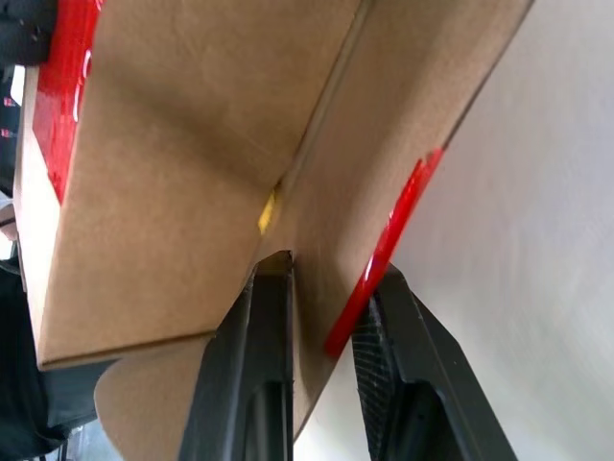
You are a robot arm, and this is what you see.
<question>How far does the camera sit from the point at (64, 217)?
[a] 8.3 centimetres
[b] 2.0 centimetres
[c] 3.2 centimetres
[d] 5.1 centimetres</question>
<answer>a</answer>
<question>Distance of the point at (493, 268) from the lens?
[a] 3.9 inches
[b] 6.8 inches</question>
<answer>a</answer>
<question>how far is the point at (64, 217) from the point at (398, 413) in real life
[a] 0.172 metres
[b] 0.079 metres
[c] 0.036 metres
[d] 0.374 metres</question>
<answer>b</answer>
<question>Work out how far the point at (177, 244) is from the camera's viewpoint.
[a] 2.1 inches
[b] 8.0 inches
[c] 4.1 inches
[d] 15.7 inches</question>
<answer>c</answer>
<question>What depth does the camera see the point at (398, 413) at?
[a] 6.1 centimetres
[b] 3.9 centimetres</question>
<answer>a</answer>
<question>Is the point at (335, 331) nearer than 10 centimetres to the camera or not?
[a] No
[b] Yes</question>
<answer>b</answer>
